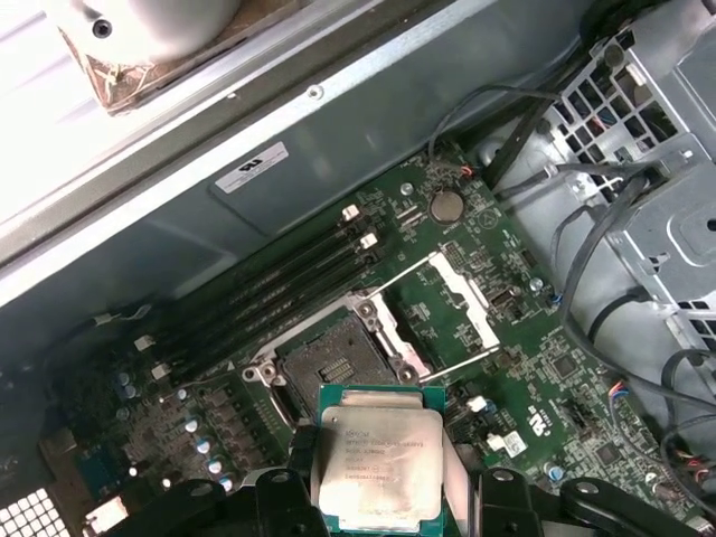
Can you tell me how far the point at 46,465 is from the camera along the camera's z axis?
246 millimetres

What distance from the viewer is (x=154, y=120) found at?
0.32 metres

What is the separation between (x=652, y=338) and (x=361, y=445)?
23.4 centimetres

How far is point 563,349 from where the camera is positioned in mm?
275

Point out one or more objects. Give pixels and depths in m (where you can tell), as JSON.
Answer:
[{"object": "dark square socket", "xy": [336, 364], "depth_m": 0.274}, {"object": "cpu cover", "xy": [464, 297]}]

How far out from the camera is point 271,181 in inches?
7.85

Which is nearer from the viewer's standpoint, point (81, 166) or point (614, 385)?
point (614, 385)

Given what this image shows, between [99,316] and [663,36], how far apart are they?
314 mm

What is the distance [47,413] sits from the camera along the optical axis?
23.7 centimetres

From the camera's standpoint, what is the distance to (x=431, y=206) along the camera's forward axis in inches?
10.96

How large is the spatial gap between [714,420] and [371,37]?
0.945 feet

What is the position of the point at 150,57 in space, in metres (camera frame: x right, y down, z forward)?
(-0.142, -0.149, 0.304)

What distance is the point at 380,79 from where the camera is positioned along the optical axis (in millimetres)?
167

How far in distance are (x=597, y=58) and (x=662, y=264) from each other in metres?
0.11

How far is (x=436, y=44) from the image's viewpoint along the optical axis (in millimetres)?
166

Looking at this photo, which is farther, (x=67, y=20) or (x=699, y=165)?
(x=67, y=20)

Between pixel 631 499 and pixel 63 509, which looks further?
pixel 63 509

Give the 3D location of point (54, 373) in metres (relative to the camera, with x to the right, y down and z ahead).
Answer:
(-0.175, 0.058, 0.256)
